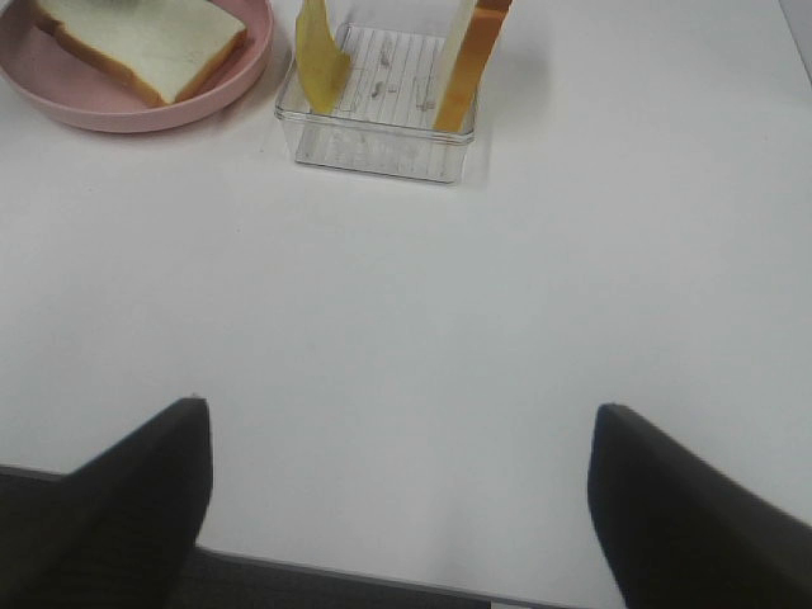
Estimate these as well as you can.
From the cheese located at (322,66), is the gripper toward the right or left edge of the image?
right
Horizontal direction for moving the bread located at (161,47) to the cheese located at (322,66)? (left/right)
right
what vertical direction in the picture gets the gripper closer to the cheese located at (322,66), down or up?
up
